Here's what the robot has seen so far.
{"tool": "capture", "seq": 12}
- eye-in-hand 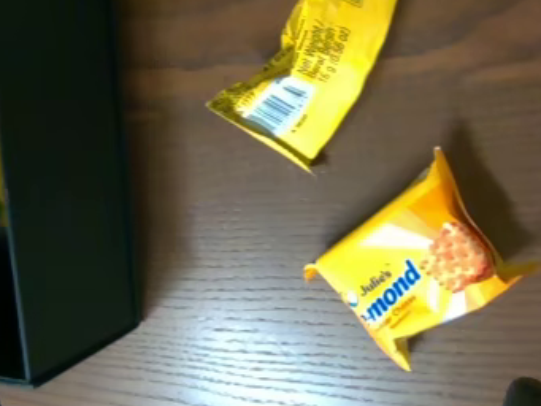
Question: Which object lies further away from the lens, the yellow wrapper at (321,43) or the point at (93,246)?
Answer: The point at (93,246).

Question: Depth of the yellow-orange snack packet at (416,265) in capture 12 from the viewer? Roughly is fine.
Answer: 8 in.

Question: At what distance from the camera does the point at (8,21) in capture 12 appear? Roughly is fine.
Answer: 8 in.

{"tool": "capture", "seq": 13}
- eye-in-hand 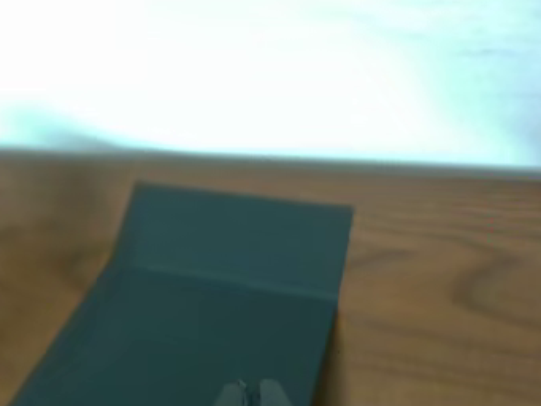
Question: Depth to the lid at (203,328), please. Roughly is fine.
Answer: 15 in.

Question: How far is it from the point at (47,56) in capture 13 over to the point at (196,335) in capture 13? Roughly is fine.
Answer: 9 in.

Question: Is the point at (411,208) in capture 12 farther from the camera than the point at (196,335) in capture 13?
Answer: No.

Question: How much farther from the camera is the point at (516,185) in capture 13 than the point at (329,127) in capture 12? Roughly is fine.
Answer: 7 in.

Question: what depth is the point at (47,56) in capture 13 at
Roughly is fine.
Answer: 15 in.

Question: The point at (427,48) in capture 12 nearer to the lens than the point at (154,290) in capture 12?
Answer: Yes.

